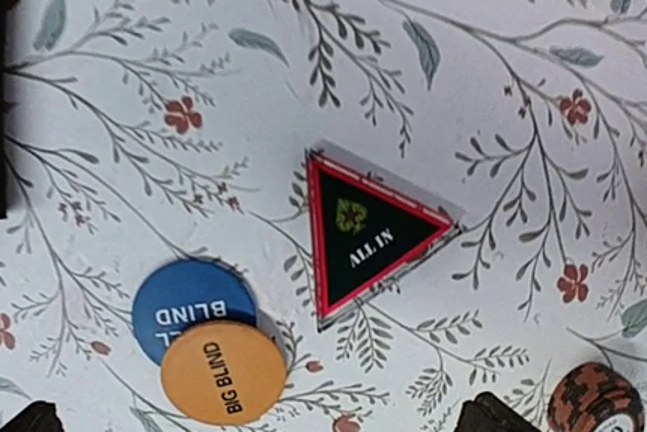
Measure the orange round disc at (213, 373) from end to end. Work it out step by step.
Actual span ≈ 4.8 cm
Edge pixels: (161, 373), (285, 373)
Apparent span = 285 − 161 = 124 px
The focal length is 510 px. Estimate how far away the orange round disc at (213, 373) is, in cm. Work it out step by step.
Distance from the camera = focal length × actual span / apparent span = 510 × 4.8 / 124 = 19.7 cm
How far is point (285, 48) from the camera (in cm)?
18.9
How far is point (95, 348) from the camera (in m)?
0.194
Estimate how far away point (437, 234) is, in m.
0.184
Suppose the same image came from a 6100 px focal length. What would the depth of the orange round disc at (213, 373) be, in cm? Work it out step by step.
Distance from the camera = focal length × actual span / apparent span = 6100 × 4.8 / 124 = 236.1 cm
